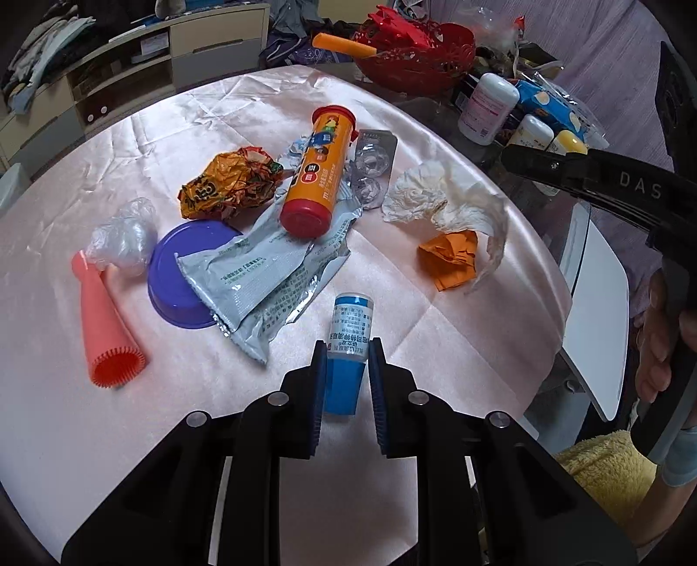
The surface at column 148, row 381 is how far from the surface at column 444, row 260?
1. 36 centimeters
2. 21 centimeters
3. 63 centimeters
2.
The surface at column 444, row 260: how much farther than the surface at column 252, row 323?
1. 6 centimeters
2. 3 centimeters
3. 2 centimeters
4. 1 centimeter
1.
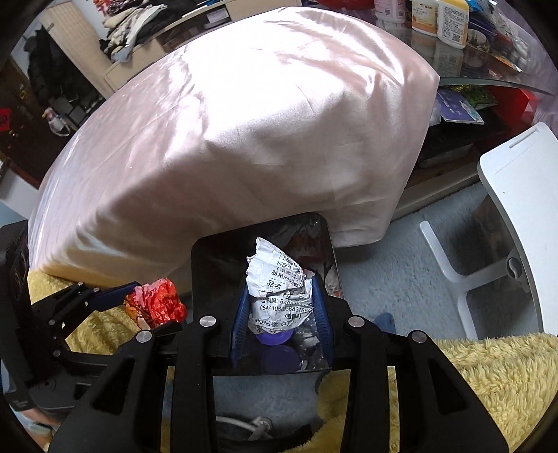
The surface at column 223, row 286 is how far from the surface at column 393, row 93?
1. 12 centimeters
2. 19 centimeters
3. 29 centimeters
3.
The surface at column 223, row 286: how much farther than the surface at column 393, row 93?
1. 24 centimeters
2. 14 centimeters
2.
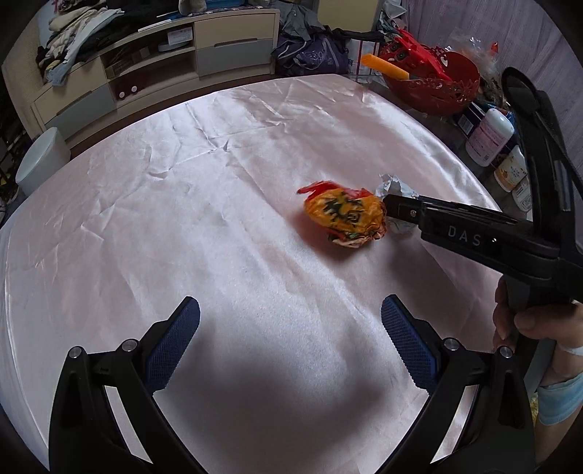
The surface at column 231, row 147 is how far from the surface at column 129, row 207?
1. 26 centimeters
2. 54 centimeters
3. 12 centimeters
3.
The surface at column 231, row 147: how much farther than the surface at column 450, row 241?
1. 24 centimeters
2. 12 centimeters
2.
